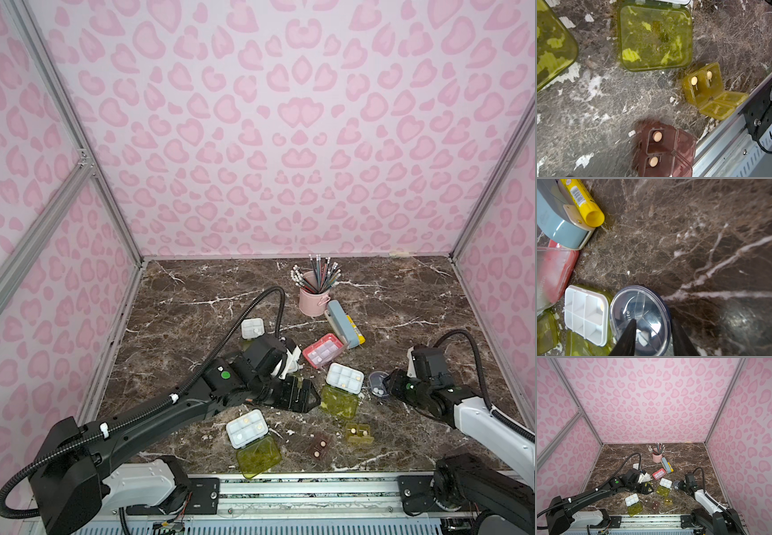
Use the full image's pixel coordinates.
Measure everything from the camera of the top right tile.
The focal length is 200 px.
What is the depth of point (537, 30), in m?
0.171
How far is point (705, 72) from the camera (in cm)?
26.6
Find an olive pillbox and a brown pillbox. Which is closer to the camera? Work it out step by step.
Olive pillbox: pixel (703, 84), depth: about 26.9 cm
Brown pillbox: pixel (656, 152), depth: about 22.9 cm
Comparison: 22.9 < 26.9
Closer: brown pillbox
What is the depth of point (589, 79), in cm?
20.0
